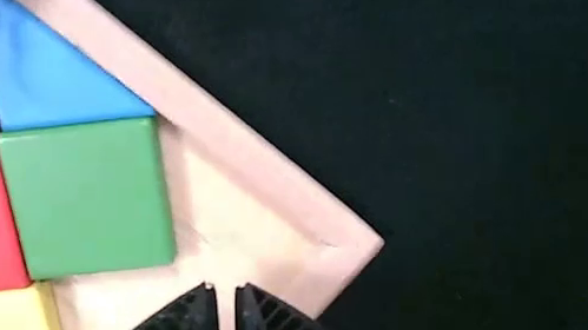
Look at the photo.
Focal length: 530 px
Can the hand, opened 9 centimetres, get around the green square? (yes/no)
yes
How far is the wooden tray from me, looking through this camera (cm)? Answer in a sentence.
I'd estimate 13.9 centimetres.
